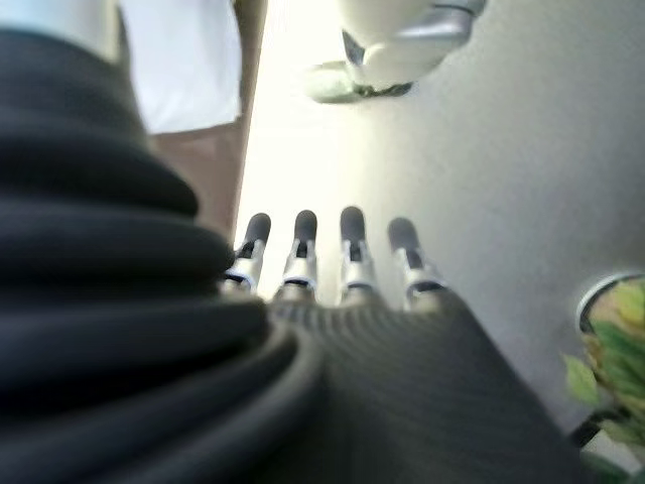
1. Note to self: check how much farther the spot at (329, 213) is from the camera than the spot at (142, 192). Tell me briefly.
48 cm farther.
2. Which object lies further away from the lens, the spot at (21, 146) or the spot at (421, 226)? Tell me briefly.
I think the spot at (421, 226).
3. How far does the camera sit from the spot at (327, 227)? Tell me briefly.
Around 55 cm.
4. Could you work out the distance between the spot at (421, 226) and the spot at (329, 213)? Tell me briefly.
It comes to 16 cm.
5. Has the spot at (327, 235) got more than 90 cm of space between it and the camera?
No
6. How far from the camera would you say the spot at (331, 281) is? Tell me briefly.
The spot at (331, 281) sits about 56 cm away.
